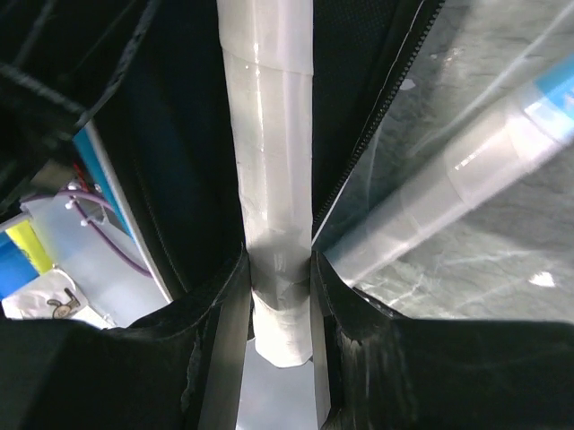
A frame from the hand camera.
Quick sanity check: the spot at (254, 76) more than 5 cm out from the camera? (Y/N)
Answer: Y
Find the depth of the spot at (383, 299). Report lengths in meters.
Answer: 0.223 m
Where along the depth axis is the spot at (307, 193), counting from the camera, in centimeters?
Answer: 12.1 cm
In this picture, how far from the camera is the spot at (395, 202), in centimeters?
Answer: 15.9 cm
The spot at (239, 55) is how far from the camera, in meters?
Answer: 0.095 m
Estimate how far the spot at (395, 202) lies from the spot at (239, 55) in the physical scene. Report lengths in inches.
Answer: 3.8 in
